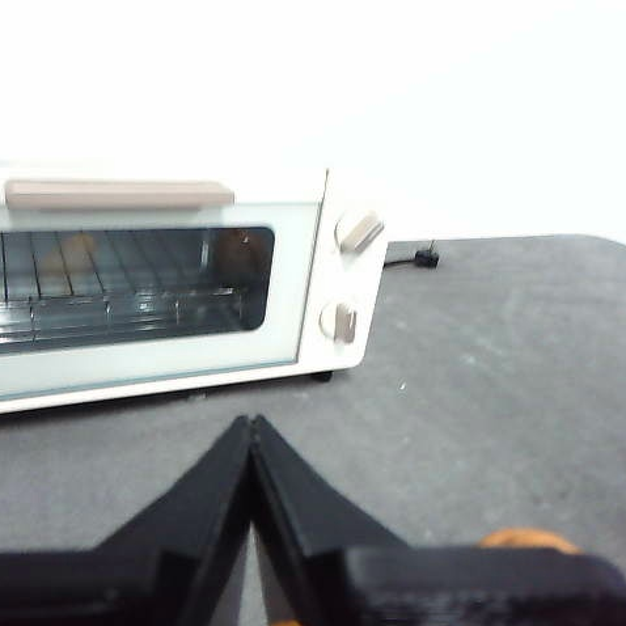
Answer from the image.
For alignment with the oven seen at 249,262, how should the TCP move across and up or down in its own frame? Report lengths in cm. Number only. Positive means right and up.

(-0.1, -4.7)

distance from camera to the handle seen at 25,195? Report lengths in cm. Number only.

33.4

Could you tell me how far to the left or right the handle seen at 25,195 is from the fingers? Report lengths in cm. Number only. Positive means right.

-12.6

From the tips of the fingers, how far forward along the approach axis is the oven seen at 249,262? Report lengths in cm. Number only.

32.1

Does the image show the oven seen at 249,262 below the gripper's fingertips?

no

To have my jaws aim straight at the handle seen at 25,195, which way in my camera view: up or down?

up

